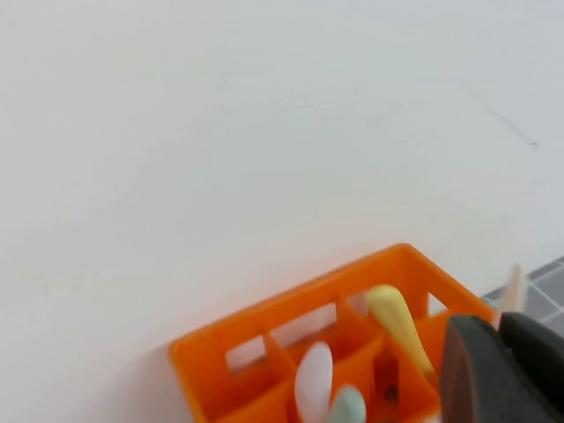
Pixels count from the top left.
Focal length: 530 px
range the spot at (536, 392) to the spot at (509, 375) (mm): 5
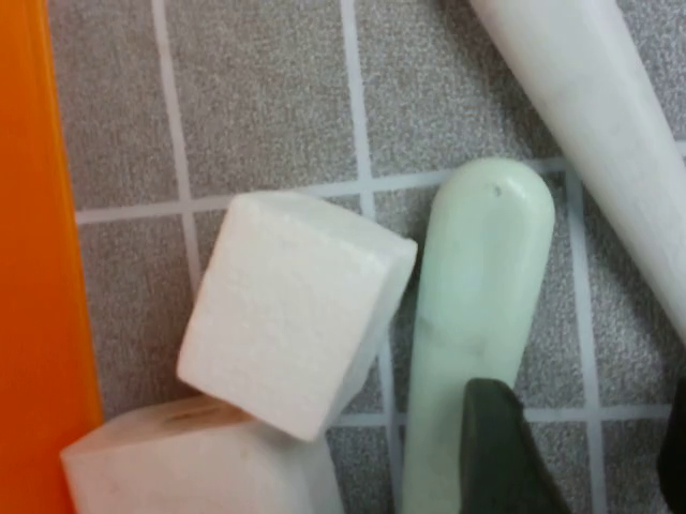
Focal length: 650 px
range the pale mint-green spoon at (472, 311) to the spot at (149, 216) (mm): 78
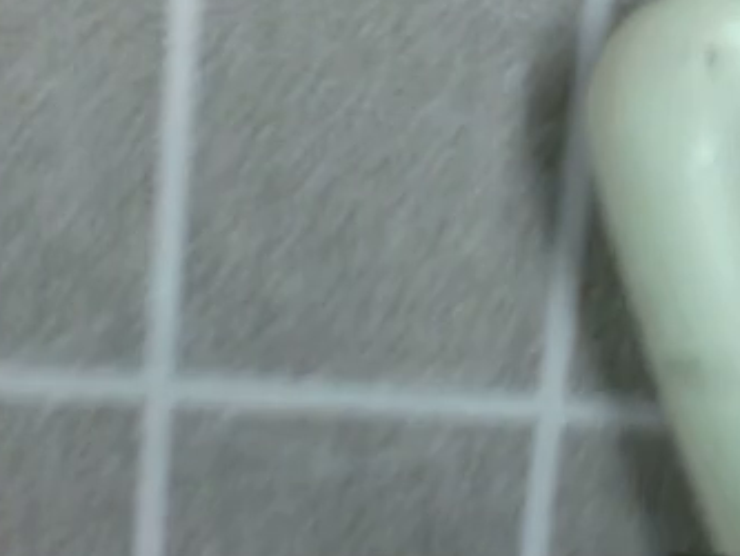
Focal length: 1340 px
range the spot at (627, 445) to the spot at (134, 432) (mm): 53
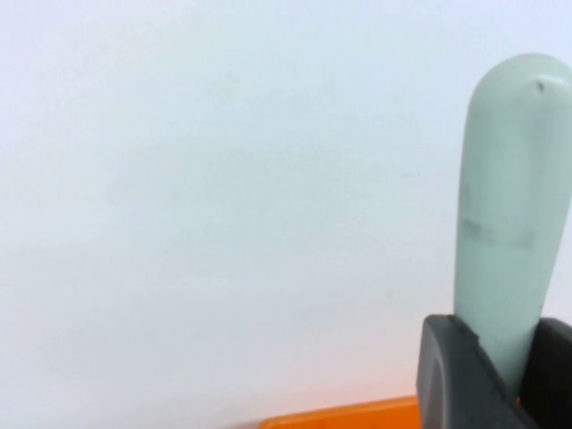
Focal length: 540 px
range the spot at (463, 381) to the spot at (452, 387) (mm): 3
